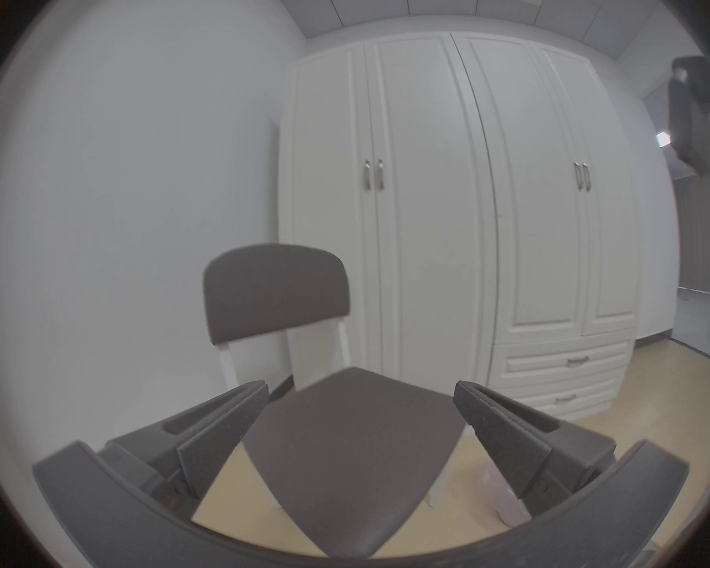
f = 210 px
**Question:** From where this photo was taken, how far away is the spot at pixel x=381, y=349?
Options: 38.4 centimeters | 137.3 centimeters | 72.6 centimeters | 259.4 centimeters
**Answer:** 72.6 centimeters

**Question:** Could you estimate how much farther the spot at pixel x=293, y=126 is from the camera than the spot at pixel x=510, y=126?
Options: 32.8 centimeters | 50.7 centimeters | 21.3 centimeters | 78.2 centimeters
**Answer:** 21.3 centimeters

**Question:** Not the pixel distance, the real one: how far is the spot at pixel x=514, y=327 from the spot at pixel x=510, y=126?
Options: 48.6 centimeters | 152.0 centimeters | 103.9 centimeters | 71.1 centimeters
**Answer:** 71.1 centimeters

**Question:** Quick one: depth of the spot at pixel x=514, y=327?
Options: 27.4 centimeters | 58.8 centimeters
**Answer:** 58.8 centimeters

